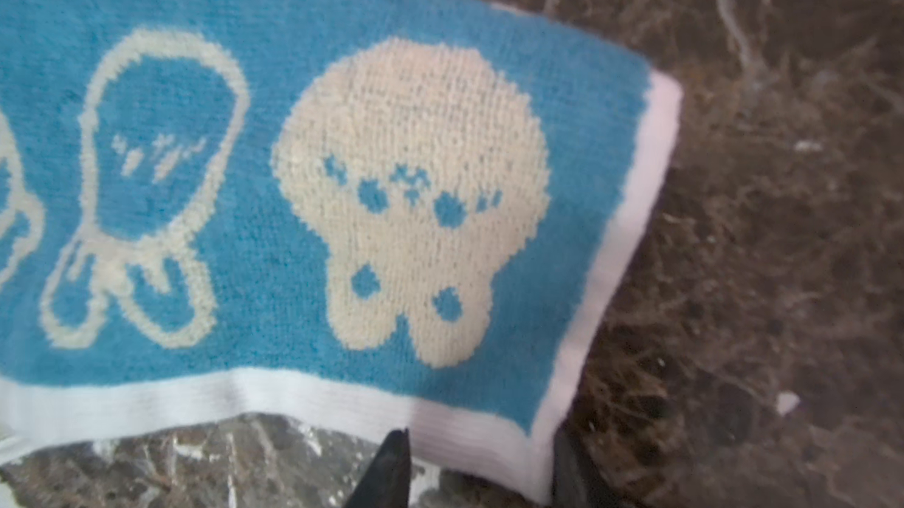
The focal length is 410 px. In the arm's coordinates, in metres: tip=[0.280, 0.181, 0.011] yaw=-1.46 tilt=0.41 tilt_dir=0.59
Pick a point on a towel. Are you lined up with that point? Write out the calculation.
Towel: at (269, 181)
Going straight down, the gripper lands at: (477, 447)
Gap right in the image ≈ -0.043 m
Gap up in the image ≈ 0.058 m
Image right, in the arm's axes = (cos(yaw), sin(yaw)) = (cos(-1.46), sin(-1.46)) = (0.111, -0.994)
Image up, in the arm's axes = (-sin(yaw), cos(yaw)) = (0.994, 0.111)
Move = gap right × image right + gap up × image up = -0.043 × (0.111, -0.994) + 0.058 × (0.994, 0.111) = (0.053, 0.049) m
New position = tip + move = (0.280, 0.181) + (0.053, 0.049) = (0.333, 0.230) m
Length of the move = √(0.053² + 0.049²) = 0.072 m
Lined up (within 0.02 m)? 0.072 ≥ 0.02, so no
